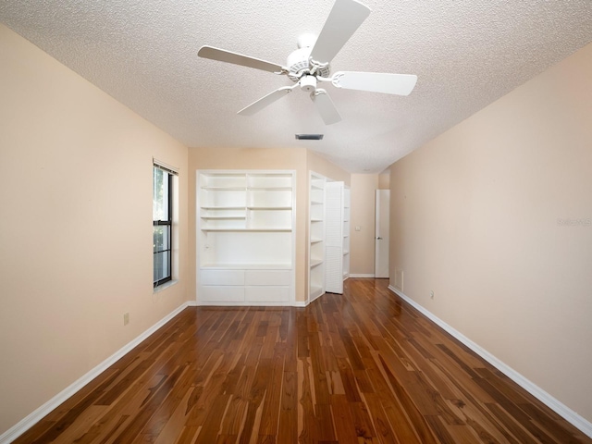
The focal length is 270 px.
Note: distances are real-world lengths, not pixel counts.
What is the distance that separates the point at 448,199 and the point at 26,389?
4.33 meters

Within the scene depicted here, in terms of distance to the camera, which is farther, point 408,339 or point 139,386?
point 408,339

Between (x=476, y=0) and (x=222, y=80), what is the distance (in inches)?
70.0

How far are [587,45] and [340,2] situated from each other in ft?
6.19

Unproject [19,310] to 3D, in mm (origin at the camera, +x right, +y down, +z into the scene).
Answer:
(-1820, 582, 1749)

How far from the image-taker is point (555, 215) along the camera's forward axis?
6.54 ft

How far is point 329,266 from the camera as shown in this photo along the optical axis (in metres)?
5.10

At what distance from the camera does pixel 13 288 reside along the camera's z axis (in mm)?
1715

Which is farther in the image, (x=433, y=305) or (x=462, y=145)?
(x=433, y=305)

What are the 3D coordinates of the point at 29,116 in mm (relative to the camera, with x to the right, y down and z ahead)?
(-1819, -722, 1809)

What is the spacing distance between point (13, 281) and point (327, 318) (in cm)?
322

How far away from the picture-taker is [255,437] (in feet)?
5.46

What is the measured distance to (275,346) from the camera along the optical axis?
290 centimetres

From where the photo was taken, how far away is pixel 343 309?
165 inches

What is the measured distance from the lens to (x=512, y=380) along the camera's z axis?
7.54 feet

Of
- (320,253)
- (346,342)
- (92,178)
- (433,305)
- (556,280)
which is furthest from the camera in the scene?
(320,253)

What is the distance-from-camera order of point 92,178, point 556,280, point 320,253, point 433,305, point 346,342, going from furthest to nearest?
point 320,253 > point 433,305 > point 346,342 > point 92,178 > point 556,280

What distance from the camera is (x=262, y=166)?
429 cm

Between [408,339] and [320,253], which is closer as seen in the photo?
[408,339]

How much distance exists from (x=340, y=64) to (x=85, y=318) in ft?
9.73

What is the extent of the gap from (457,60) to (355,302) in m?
3.68

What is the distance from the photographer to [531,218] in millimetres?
2191

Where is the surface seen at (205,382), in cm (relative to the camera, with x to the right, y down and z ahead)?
(-76, 136, 224)
